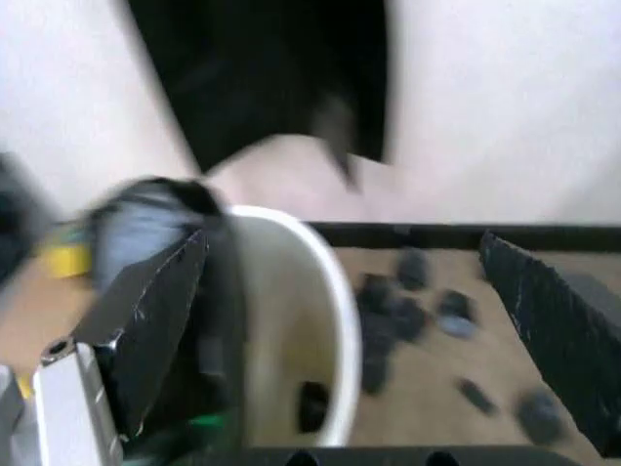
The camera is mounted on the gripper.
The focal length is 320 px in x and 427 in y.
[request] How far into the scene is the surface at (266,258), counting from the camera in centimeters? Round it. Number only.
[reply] 40
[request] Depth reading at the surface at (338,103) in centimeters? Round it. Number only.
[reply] 40
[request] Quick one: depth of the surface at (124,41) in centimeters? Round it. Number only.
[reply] 45
